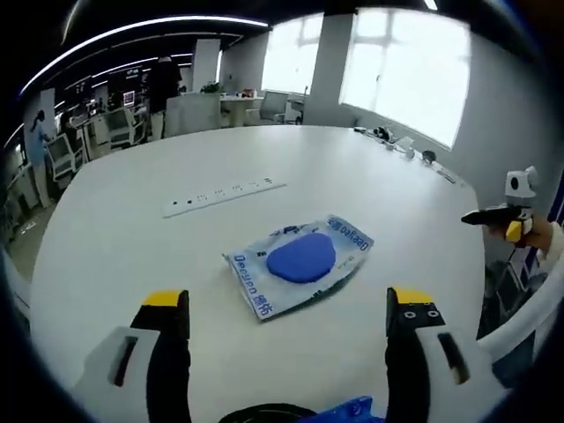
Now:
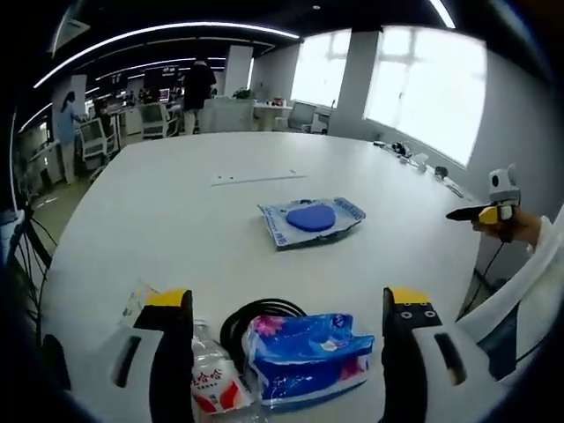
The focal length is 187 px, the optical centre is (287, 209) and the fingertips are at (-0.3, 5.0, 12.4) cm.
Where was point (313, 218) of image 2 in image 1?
[305, 259]
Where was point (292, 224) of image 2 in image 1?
[276, 274]
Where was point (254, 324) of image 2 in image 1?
out of view
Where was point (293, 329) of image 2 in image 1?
out of view
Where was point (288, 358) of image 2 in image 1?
out of view
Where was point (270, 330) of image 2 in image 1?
out of view
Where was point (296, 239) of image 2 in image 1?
[285, 302]
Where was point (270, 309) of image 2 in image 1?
[266, 415]
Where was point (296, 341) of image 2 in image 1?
out of view
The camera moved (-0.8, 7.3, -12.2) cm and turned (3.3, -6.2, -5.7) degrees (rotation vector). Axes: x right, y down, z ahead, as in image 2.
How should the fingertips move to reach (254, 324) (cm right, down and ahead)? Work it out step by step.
In image 1: out of view, so can't triangulate
Depth ≈ 16.8 cm
Right of the camera ≈ -3.6 cm
Down from the camera ≈ 12.2 cm
Offset = (right, down, depth) - fingertips = (-3.6, 12.2, 16.8) - (-0.3, 5.0, 12.4) = (-3.3, 7.2, 4.4) cm
Between the fingers? no
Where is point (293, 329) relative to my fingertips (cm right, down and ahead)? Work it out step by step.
In image 1: out of view, so can't triangulate
Depth ≈ 17.5 cm
Right of the camera ≈ 0.6 cm
Down from the camera ≈ 13.2 cm
Offset = (right, down, depth) - fingertips = (0.6, 13.2, 17.5) - (-0.3, 5.0, 12.4) = (0.9, 8.2, 5.1) cm
Between the fingers? no
